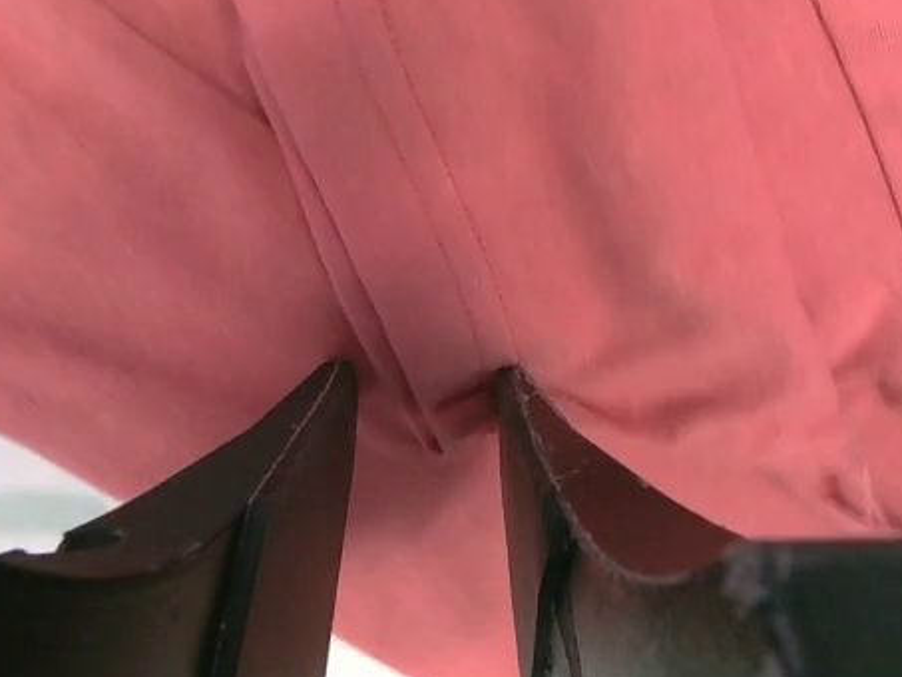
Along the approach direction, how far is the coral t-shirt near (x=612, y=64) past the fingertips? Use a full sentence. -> In the pointing direction, the distance still to close between the jaws and the coral t-shirt near (x=612, y=64) is 27 mm.
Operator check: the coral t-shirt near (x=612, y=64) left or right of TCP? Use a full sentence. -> Compared with the jaws, the coral t-shirt near (x=612, y=64) is off to the right.
